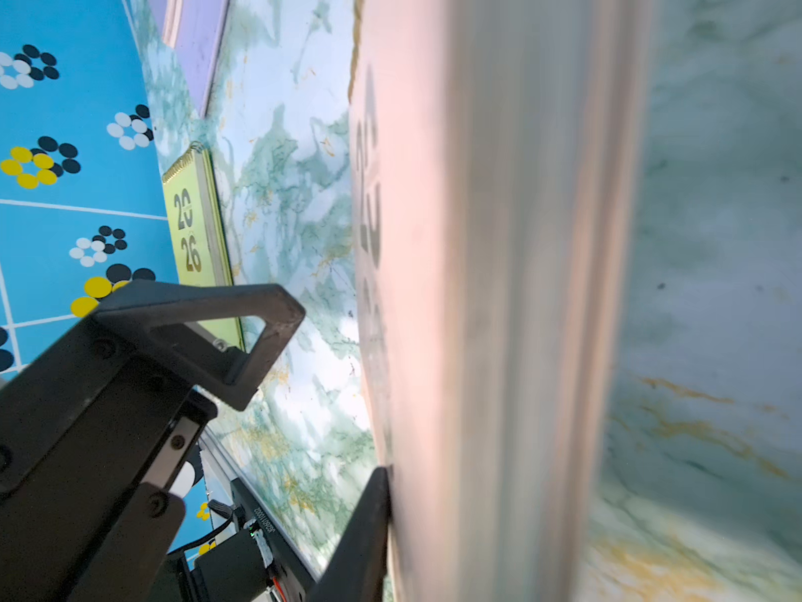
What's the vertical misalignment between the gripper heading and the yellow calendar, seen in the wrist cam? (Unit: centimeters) 3.2 up
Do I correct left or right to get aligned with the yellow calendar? left
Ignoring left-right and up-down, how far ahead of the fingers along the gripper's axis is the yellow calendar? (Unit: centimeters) 29.1
